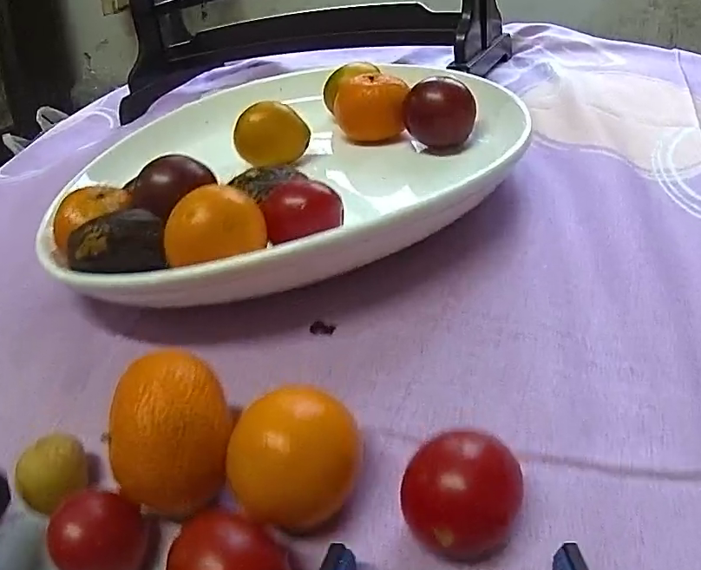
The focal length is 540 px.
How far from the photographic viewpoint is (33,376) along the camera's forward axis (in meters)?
0.207

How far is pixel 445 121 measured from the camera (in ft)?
0.862

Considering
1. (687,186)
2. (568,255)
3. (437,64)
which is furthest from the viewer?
(437,64)

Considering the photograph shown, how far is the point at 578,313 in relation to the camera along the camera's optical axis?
17.5 cm

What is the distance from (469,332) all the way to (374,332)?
0.033 m

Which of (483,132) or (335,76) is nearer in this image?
(483,132)

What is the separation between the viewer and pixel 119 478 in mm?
127

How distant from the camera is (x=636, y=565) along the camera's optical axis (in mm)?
102

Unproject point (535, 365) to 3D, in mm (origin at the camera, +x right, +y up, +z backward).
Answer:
(58, -24, -160)

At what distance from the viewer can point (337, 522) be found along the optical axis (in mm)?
129

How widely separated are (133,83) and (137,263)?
0.405 metres

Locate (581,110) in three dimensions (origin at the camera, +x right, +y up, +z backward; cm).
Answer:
(13.8, 11.9, -30.8)

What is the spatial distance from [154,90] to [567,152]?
0.443m

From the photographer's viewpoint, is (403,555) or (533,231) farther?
(533,231)

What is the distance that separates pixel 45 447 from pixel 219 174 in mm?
196

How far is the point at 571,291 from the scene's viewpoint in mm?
184

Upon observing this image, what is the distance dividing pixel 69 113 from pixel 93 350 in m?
1.524

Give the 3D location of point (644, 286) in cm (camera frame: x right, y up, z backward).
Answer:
(10.8, 0.4, -17.9)

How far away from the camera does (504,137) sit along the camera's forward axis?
0.813 ft

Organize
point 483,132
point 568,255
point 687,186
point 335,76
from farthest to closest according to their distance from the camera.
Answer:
point 335,76, point 483,132, point 687,186, point 568,255

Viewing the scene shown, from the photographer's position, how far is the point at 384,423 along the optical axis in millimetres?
152

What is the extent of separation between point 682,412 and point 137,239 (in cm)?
19.8

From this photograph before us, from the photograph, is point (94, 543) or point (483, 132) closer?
point (94, 543)
